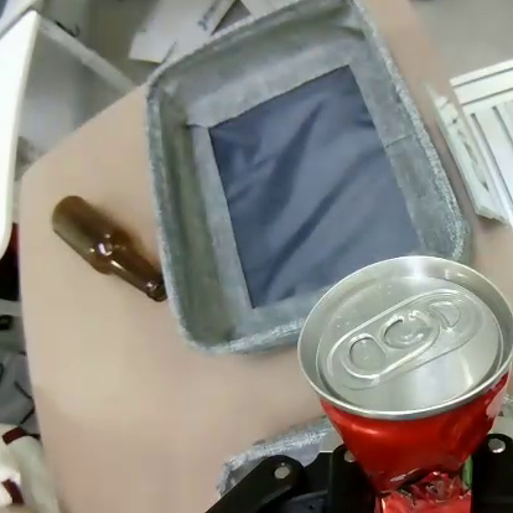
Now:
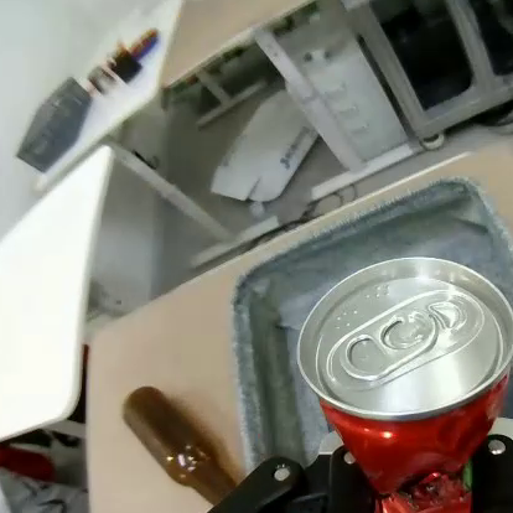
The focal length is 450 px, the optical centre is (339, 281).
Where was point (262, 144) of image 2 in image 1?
[180, 8]
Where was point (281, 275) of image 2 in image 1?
[188, 77]
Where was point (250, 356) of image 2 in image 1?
[160, 139]
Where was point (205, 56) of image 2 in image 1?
out of view
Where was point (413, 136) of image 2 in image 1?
hidden
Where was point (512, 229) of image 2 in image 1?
[389, 40]
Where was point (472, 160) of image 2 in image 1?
out of view
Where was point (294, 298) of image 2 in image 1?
[199, 99]
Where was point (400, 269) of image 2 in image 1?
moved
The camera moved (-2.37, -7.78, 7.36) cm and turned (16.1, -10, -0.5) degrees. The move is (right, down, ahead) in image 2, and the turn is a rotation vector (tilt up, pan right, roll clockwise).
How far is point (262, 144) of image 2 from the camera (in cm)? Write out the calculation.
In image 1: (180, 8)
Lens distortion: too large to triangulate
Depth ≈ 195.2 cm
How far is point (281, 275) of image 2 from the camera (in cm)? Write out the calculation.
In image 1: (188, 77)
Lens distortion: too large to triangulate
Depth ≈ 38.8 cm
